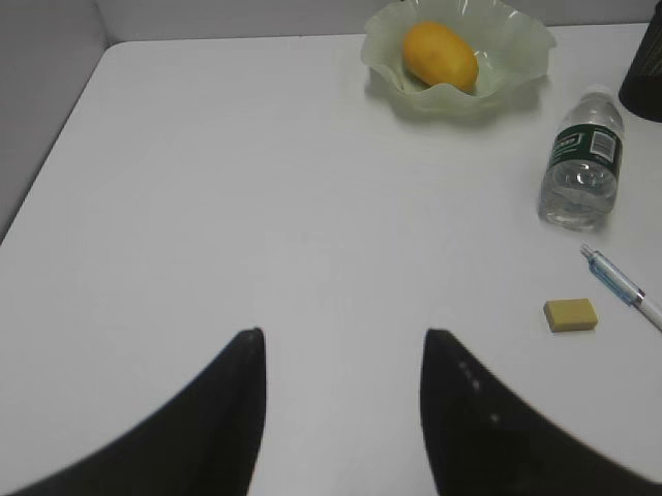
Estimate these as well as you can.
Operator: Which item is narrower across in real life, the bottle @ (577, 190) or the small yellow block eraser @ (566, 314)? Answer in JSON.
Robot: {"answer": "small yellow block eraser"}
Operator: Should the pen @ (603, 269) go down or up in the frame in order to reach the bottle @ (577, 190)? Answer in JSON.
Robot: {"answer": "up"}
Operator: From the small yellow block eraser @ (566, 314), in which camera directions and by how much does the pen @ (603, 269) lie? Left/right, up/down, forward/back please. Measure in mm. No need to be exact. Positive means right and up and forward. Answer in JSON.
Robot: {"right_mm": 44, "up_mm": 32, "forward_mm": 31}
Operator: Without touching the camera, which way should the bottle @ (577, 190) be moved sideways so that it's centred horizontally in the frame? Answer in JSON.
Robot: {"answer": "left"}
